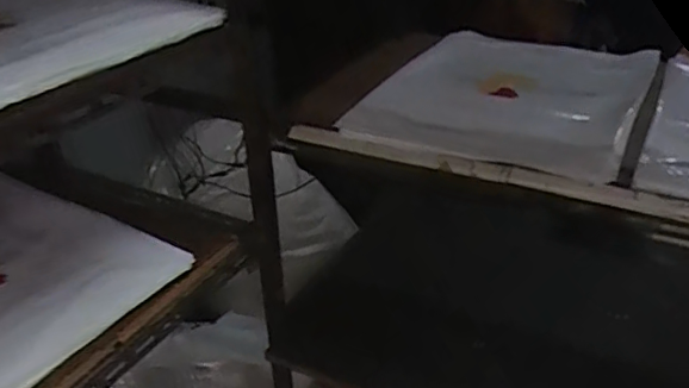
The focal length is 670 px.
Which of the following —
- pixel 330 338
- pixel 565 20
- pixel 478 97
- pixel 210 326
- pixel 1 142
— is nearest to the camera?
pixel 1 142

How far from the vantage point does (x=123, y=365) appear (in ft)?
2.68

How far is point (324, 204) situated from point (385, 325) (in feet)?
1.13

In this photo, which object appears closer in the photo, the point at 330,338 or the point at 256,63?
the point at 256,63

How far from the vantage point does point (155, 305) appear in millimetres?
846

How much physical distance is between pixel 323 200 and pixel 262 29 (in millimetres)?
591

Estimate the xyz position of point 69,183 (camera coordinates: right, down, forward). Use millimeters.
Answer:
(-458, -17, 1113)

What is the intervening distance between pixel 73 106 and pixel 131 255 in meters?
0.31

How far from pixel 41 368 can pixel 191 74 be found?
15.32 inches

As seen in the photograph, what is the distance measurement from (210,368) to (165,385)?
8.6cm

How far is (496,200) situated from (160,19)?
696 millimetres

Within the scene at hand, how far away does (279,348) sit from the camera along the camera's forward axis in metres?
1.12

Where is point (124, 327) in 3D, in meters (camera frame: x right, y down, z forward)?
(-0.269, 0.164, 0.816)

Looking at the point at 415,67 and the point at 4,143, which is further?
the point at 415,67

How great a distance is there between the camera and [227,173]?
1.25 meters

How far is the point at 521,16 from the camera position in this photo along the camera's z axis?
1.80 meters

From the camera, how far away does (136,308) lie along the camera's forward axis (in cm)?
83.9

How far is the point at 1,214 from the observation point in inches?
37.57

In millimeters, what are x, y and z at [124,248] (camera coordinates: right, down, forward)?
(-309, 76, 939)

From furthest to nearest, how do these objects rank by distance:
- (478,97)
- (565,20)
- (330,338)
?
(565,20)
(330,338)
(478,97)

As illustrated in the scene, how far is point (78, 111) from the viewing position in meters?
0.67

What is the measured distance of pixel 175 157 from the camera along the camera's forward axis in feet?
4.64
